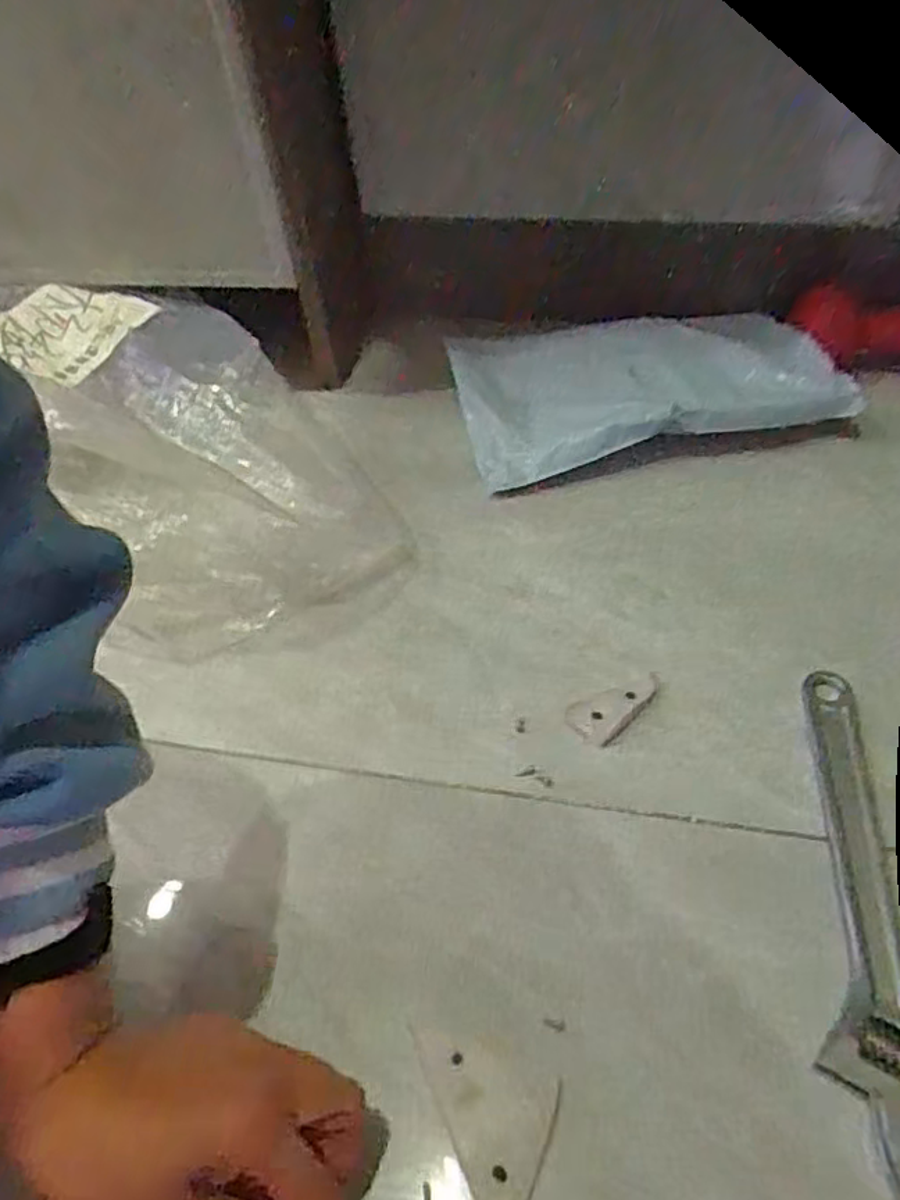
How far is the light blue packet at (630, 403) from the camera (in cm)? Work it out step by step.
Edge pixels: (473, 461), (856, 381)
Real size ≈ 31.7 cm
Size in pixels = √((856 − 473)² + (461 − 381)²) = 391 px
Focal length ≈ 830 px
Distance = focal length × real size / size in pixels = 830 × 31.7 / 391 = 67.3 cm
